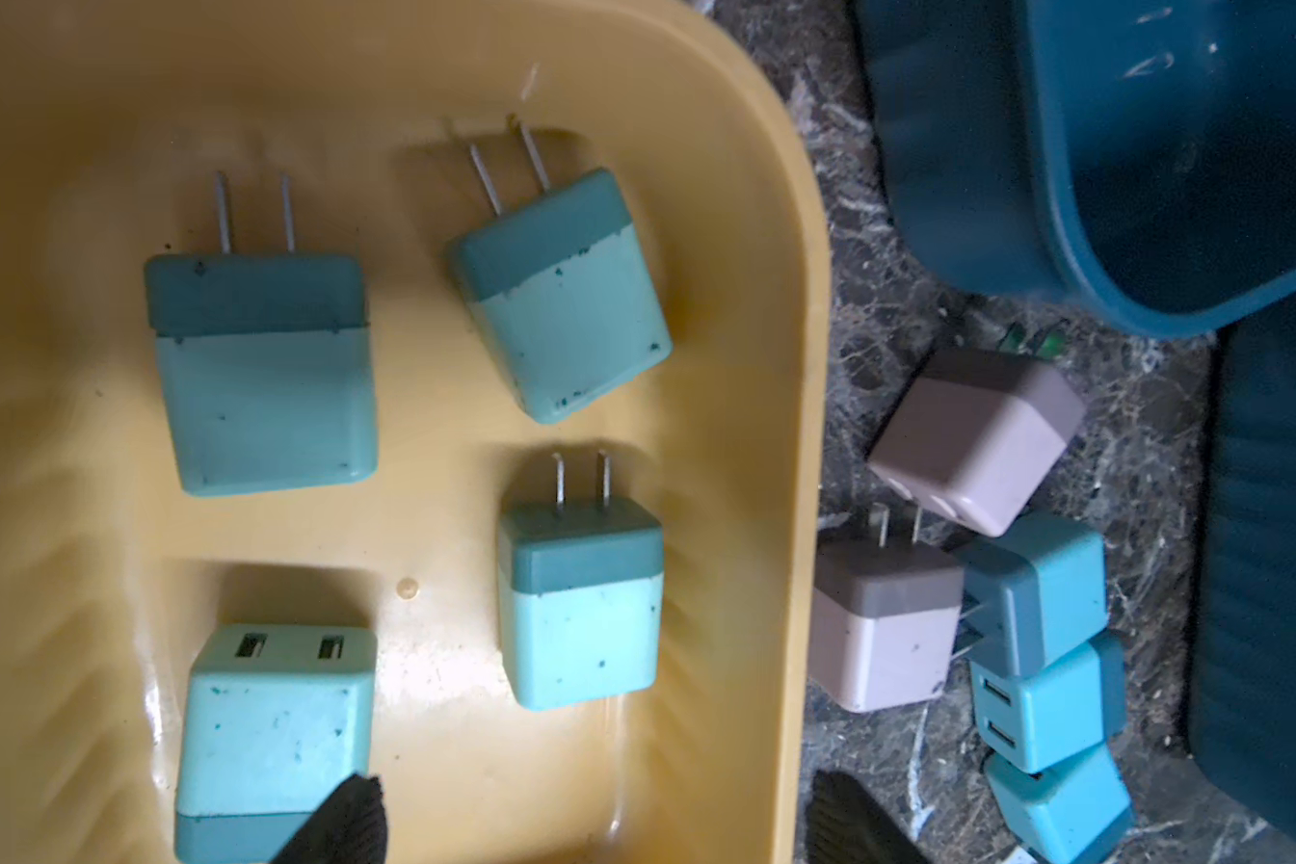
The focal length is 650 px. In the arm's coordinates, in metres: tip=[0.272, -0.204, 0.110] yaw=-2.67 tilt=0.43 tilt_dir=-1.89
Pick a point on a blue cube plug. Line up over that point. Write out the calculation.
Blue cube plug: pixel (277, 705)
Going straight down, the gripper lands at: (499, 596)
Gap right in the image ≈ -0.052 m
Gap up in the image ≈ -0.015 m
Image right, in the arm's axes = (cos(yaw), sin(yaw)) = (cos(-2.67), sin(-2.67)) = (-0.891, -0.454)
Image up, in the arm's axes = (-sin(yaw), cos(yaw)) = (0.454, -0.891)
Move = gap right · image right + gap up · image up = -0.052 · (-0.891, -0.454) + (-0.015) · (0.454, -0.891) = (0.040, 0.037) m
Target = tip + move = (0.272, -0.204) + (0.040, 0.037) = (0.312, -0.167) m
Length of the move = √(0.040² + 0.037²) = 0.054 m
Already lined up (within 0.02 m)? 0.054 ≥ 0.02, so no
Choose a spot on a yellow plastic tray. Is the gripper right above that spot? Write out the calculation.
Yellow plastic tray: pixel (8, 95)
Going straight down, the gripper lands at: (499, 596)
Gap right in the image ≈ -0.085 m
Gap up in the image ≈ 0.102 m
Image right, in the arm's axes = (cos(yaw), sin(yaw)) = (cos(-2.67), sin(-2.67)) = (-0.891, -0.454)
Image up, in the arm's axes = (-sin(yaw), cos(yaw)) = (0.454, -0.891)
Move = gap right · image right + gap up · image up = -0.085 · (-0.891, -0.454) + 0.102 · (0.454, -0.891) = (0.122, -0.052) m
Target = tip + move = (0.272, -0.204) + (0.122, -0.052) = (0.394, -0.256) m
Length of the move = √(0.122² + (-0.052)²) = 0.133 m
Lined up (within 0.02 m)? 0.133 ≥ 0.02, so no
